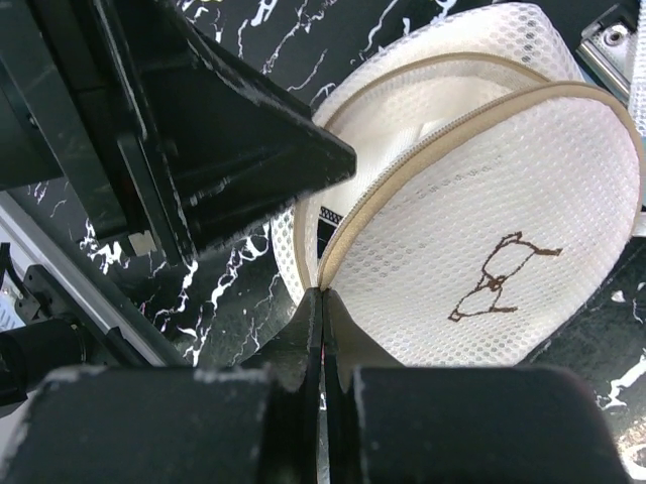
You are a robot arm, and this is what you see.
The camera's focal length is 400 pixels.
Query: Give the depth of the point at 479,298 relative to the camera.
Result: approximately 16.5 centimeters
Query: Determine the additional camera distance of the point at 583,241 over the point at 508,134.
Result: approximately 3.6 centimeters
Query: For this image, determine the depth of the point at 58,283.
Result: approximately 42.1 centimeters
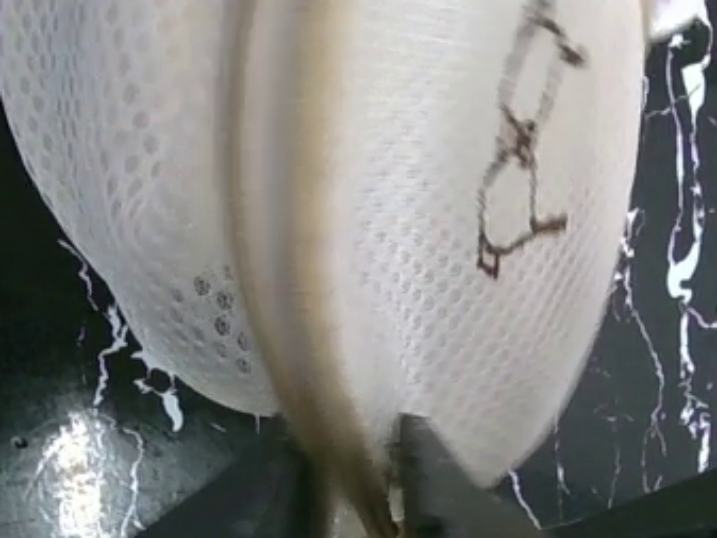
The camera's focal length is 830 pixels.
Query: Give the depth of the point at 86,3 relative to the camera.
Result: approximately 13.3 centimeters
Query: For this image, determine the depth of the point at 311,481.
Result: approximately 13.1 centimeters
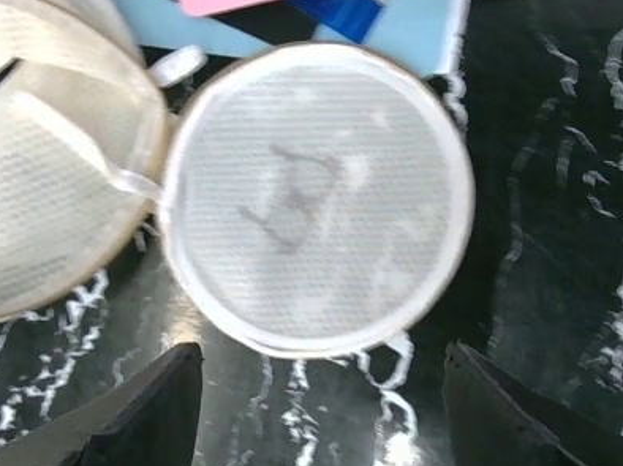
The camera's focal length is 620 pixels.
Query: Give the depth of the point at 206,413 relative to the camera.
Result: approximately 33.0 centimeters
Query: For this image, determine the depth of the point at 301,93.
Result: approximately 32.6 centimeters
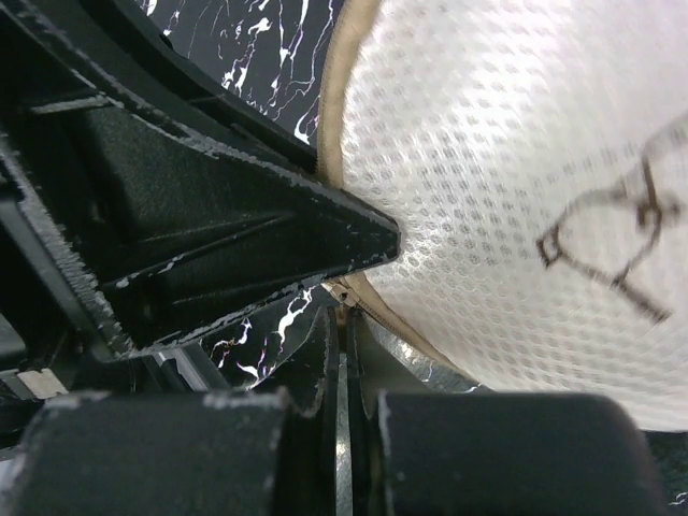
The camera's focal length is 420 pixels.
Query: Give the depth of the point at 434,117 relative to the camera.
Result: approximately 10.7 centimeters
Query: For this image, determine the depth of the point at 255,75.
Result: approximately 30.2 centimeters
